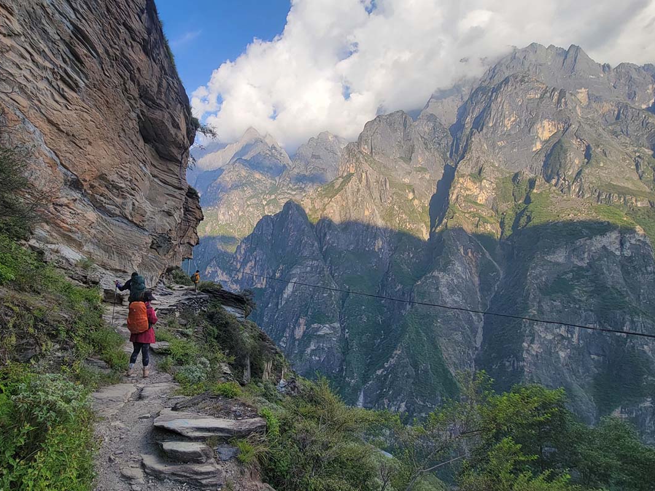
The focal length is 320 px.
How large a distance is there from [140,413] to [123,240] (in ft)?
44.0

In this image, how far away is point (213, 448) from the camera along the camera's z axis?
197 inches

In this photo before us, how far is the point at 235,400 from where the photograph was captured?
6.62 m

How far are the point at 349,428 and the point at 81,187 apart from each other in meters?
15.2

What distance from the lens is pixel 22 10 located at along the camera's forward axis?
11427mm

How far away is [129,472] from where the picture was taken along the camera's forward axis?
424cm

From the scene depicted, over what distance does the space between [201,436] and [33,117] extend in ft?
44.3

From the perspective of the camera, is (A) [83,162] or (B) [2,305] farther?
(A) [83,162]

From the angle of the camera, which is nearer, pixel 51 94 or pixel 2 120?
pixel 2 120

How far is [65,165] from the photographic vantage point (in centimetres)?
1331

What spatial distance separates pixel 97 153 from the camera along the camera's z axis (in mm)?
15325

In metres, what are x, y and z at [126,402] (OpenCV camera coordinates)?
(-3.97, 3.11, 6.25)

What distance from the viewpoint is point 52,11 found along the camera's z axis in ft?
42.8

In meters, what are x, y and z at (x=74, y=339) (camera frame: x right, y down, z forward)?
(-5.20, 1.92, 6.47)

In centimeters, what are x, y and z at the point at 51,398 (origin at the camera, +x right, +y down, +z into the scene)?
(-286, 158, 327)

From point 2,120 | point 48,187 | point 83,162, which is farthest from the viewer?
point 83,162

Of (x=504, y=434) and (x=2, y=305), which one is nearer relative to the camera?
(x=2, y=305)

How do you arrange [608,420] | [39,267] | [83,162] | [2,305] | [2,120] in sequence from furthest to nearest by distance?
[608,420] > [83,162] > [2,120] > [39,267] > [2,305]

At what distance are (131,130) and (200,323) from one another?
12390 millimetres

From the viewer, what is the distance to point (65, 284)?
28.2 feet

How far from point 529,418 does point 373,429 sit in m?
6.06

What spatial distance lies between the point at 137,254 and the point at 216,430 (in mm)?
14977

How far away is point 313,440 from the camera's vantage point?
693 cm
